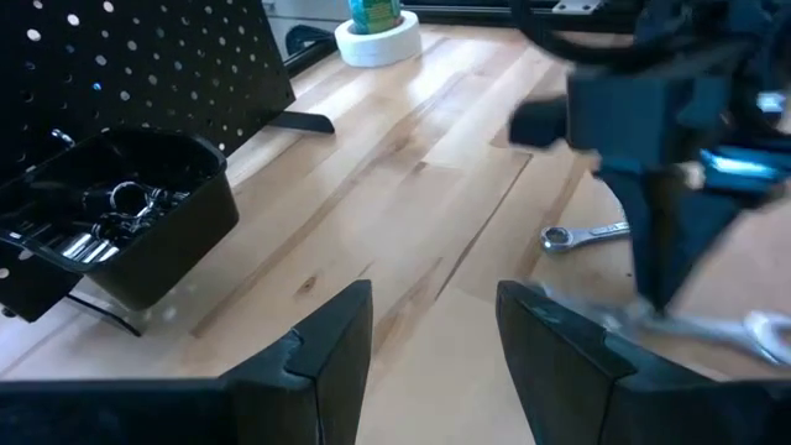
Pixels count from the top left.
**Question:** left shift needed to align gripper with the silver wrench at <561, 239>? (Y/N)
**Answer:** N.

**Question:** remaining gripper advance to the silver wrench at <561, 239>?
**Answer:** 0.156 m.

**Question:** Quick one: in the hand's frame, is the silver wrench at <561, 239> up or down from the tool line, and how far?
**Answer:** Down by 0.045 m.

